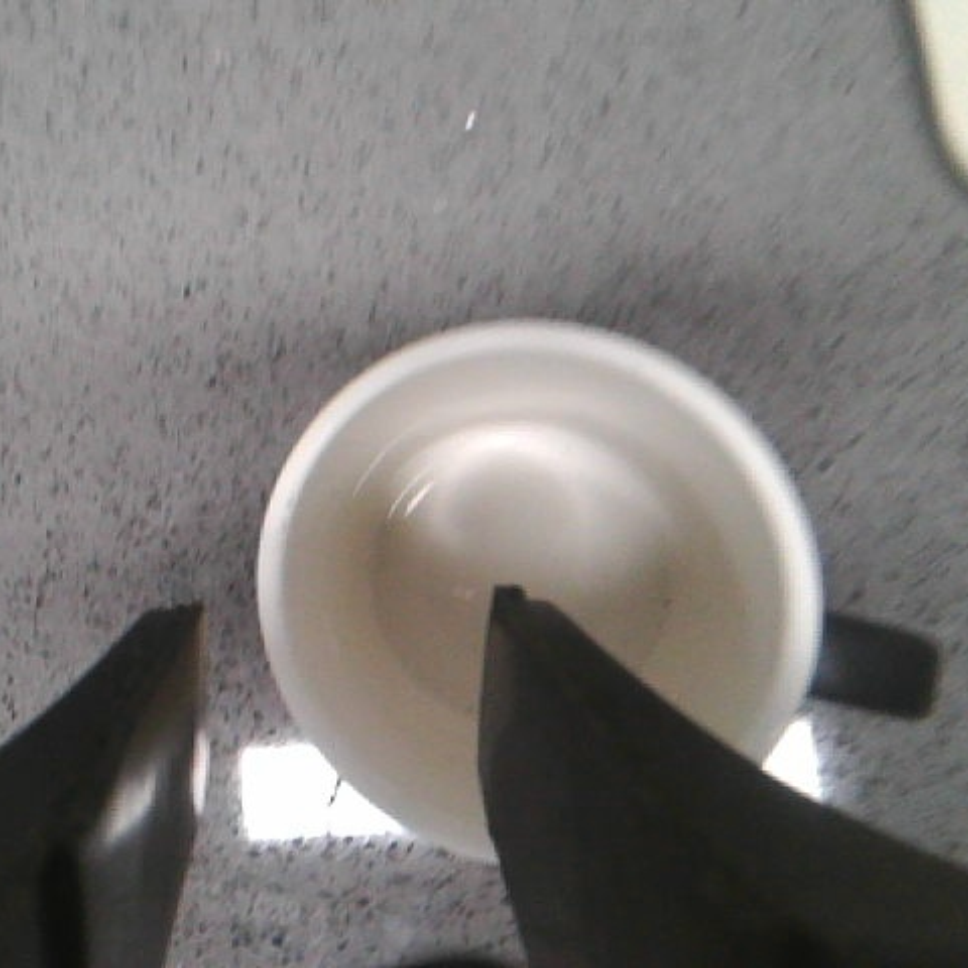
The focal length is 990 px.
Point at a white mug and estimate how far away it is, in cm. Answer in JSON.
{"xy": [563, 462], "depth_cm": 25.6}
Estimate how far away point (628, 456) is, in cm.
23.1
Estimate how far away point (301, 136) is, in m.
0.286
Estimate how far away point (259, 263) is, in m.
0.282
